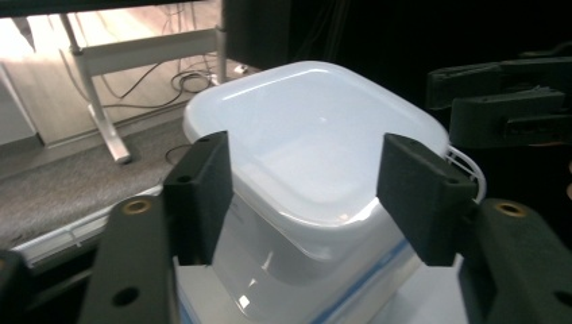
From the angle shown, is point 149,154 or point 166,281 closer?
point 166,281

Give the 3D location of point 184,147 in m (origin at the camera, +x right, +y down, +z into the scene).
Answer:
(-0.531, -0.075, 1.523)

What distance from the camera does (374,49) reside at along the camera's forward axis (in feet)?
4.67

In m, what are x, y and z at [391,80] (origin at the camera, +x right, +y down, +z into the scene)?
(0.461, -0.357, 1.272)

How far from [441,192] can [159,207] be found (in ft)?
0.24

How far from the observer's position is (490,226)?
66 mm

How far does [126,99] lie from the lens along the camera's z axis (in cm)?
171.3

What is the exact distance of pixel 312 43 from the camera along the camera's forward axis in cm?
169.0

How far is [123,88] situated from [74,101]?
0.27 metres

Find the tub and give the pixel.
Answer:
[317,147]

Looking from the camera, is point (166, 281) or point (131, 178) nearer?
point (166, 281)

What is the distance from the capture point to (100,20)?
181.3 centimetres

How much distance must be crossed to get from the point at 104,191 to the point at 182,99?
2.507 feet

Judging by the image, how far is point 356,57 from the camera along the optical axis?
4.989ft

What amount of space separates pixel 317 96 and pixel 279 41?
164.7 centimetres

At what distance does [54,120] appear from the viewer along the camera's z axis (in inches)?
58.59

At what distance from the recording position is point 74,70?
175.3 centimetres

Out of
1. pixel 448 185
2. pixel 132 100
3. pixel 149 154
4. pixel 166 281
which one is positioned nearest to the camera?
pixel 166 281
